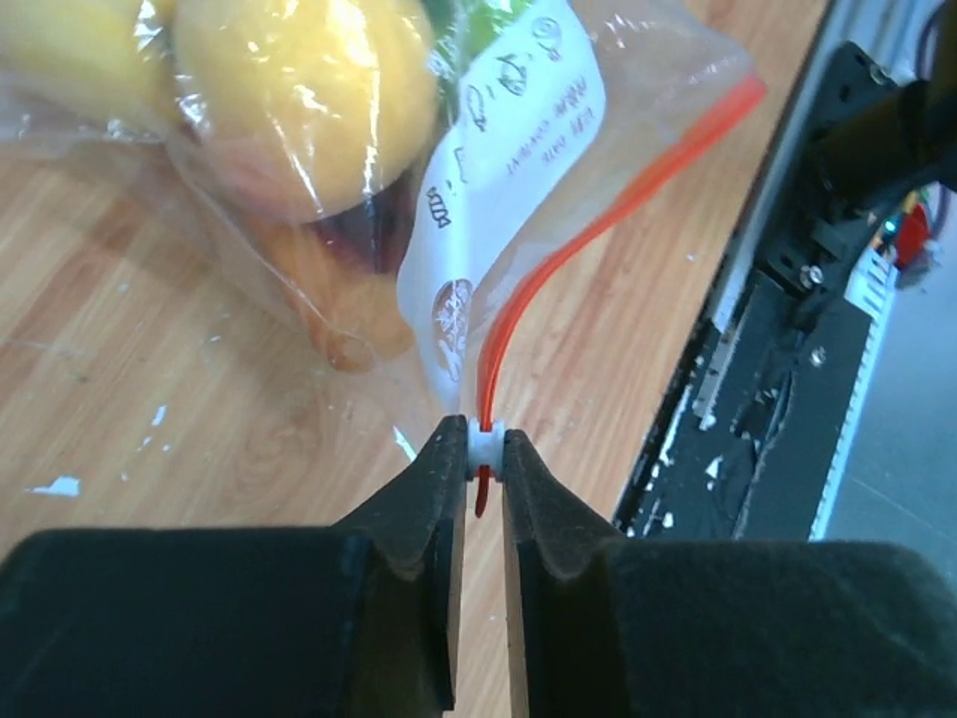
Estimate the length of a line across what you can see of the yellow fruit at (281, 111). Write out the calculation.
Real size: about 7.7 cm
Edges: (184, 111), (435, 111)
Apparent size = 435 - 184 = 251 px
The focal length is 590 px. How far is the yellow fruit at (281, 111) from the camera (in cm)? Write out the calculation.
Depth = focal length * real size / apparent size = 590 * 7.7 / 251 = 18.1 cm
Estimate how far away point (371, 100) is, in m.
0.180
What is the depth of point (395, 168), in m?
0.191
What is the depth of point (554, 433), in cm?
30.0
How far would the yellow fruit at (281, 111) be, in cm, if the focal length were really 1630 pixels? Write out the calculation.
Depth = focal length * real size / apparent size = 1630 * 7.7 / 251 = 50.0 cm
